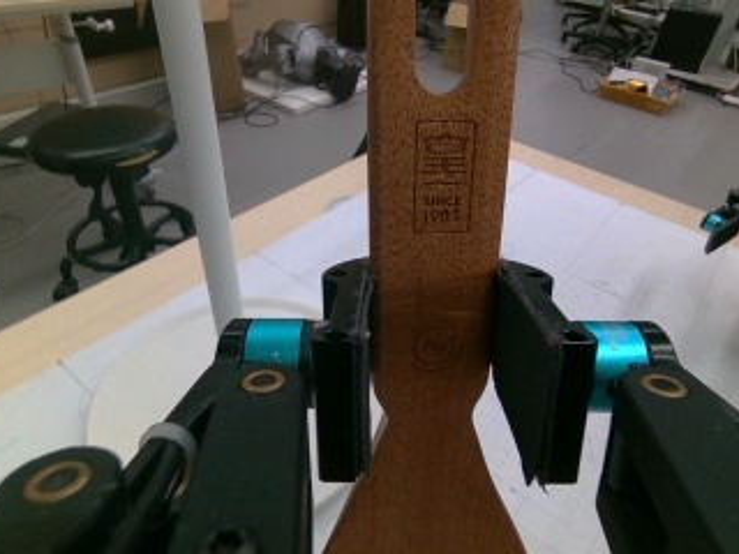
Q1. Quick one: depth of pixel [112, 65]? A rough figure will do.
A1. 243 cm

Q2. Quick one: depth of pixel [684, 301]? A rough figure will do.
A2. 50 cm

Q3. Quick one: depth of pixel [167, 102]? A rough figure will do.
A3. 241 cm

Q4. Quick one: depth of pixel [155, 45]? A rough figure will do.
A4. 254 cm

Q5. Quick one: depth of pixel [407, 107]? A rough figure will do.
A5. 9 cm

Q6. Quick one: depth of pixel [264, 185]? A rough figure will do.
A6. 188 cm

